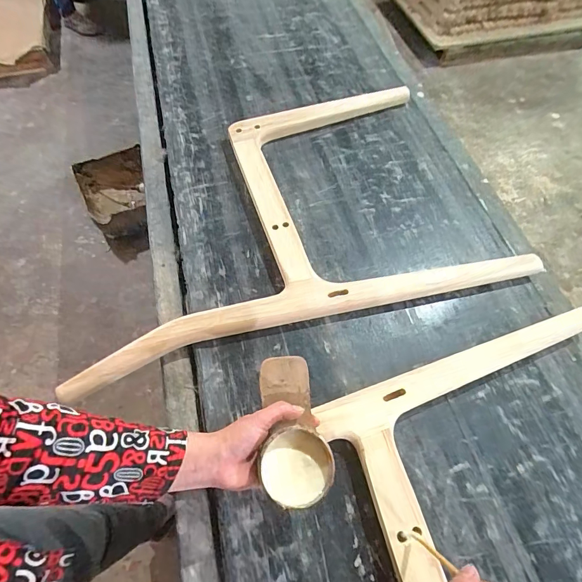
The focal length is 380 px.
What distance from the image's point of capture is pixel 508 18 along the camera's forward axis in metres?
2.17

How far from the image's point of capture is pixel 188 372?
588 millimetres

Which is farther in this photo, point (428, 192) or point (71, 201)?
point (71, 201)

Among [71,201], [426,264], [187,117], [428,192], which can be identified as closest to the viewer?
[426,264]

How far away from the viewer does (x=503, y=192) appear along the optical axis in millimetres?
1726

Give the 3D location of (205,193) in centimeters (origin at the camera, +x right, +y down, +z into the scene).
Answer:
(-17.0, -19.4, 75.1)

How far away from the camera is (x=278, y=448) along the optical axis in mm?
423

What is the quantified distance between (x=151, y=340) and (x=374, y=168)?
558mm

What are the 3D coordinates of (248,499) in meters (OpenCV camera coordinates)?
(-0.055, 0.272, 0.494)

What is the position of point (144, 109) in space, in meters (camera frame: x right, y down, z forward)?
(-0.340, -0.419, 0.877)

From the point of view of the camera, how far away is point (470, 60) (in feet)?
7.16

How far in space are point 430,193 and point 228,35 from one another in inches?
27.74

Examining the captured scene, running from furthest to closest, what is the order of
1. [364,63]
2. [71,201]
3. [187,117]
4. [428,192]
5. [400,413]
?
[71,201]
[364,63]
[187,117]
[428,192]
[400,413]

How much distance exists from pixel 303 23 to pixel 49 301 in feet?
4.09

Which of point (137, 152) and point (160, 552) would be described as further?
point (137, 152)

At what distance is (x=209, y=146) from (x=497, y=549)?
842 mm

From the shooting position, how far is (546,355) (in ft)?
1.95

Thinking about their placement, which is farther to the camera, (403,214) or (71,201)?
(71,201)

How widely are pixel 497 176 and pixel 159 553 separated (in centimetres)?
197.7

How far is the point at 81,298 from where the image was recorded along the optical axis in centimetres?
137.2

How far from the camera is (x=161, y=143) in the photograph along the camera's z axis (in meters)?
0.81

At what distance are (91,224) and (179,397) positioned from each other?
1.25m

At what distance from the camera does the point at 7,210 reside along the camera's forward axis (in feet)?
5.14
